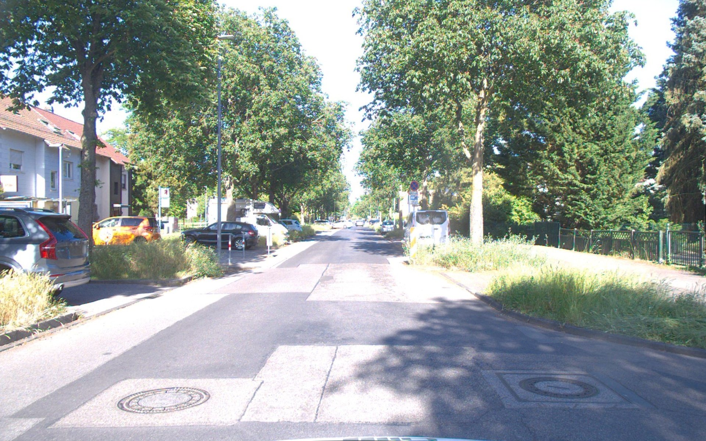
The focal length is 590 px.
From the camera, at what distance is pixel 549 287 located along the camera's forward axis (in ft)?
32.8

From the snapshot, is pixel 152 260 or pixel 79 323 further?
pixel 152 260

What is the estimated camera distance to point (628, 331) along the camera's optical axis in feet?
26.9

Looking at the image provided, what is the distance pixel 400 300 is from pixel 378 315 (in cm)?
207

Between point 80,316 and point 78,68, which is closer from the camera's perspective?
point 80,316

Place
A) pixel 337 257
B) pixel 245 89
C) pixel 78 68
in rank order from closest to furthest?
pixel 78 68 < pixel 337 257 < pixel 245 89

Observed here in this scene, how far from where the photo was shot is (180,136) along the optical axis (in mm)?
31772

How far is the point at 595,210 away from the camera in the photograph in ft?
85.3

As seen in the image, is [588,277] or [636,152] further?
[636,152]

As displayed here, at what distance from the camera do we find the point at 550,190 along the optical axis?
28.5 m

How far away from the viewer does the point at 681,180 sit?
31005mm

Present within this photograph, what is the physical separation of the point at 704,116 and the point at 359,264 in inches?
707

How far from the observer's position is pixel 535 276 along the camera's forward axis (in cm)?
1054

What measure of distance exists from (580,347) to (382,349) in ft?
8.26

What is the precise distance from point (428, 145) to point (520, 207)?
43.1 feet

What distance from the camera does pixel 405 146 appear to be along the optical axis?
39.1 meters

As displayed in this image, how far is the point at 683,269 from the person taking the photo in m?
16.6

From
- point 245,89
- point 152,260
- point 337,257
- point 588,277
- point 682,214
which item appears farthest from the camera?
point 245,89

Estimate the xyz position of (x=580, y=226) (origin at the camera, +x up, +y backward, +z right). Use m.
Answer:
(-0.42, -28.64, 10.68)

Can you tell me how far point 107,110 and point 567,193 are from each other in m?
20.6

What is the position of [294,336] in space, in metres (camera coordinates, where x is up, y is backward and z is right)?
(-1.53, -7.96, -0.86)

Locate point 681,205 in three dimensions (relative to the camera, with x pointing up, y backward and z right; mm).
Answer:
(564, -30941, 16811)

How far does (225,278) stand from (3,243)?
7.19 m
